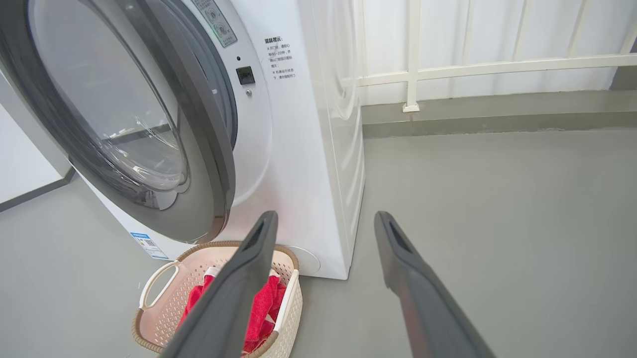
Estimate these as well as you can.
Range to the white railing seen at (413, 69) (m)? Roughly 1.002 metres.
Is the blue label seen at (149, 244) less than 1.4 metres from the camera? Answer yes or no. Yes.
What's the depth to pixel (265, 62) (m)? Roughly 0.303 metres.
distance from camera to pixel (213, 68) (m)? Roughly 0.328 metres.
